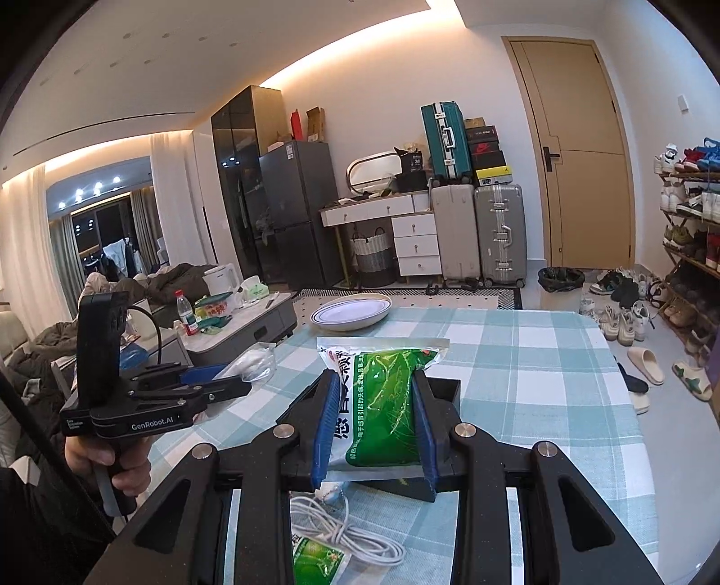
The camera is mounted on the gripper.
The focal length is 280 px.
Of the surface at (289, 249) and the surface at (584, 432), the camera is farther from the surface at (289, 249).
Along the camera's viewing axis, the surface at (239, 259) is 3.14 metres out.
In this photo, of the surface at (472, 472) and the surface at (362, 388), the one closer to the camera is the surface at (472, 472).
